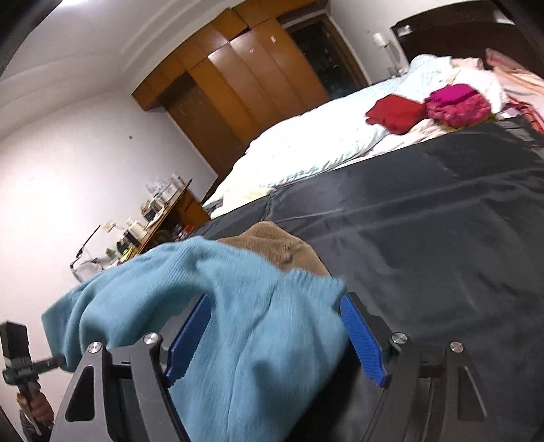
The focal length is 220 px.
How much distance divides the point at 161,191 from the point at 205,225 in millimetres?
2355

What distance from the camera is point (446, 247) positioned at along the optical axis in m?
0.164

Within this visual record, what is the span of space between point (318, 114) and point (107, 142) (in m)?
2.545

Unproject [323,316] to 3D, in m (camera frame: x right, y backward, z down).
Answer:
(0.038, -0.145, 0.071)

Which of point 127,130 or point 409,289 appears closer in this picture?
point 409,289

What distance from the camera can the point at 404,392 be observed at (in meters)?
0.040

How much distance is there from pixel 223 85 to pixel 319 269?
329.0cm

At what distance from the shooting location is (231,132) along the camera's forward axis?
11.742ft

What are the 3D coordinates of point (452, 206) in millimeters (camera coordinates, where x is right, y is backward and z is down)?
(213, -187, -22)

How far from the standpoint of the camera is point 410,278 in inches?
6.71

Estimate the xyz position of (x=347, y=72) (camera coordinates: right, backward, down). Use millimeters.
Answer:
(1376, -3093, -2794)

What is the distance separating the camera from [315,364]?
11.8 centimetres

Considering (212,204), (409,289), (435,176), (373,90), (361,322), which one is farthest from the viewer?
(373,90)

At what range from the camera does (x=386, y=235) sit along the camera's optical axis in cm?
22.4

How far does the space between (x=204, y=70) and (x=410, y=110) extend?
9.786ft

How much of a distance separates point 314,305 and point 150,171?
3117 mm

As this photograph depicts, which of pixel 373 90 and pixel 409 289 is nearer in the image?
pixel 409 289

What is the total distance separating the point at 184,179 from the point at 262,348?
3.511 m

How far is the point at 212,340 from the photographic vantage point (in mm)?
137

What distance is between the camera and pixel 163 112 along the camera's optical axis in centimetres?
330.2

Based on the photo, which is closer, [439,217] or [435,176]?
[439,217]

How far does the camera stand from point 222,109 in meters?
2.898

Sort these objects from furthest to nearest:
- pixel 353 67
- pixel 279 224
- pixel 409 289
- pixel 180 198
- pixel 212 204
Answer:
pixel 353 67 > pixel 180 198 > pixel 212 204 > pixel 279 224 > pixel 409 289
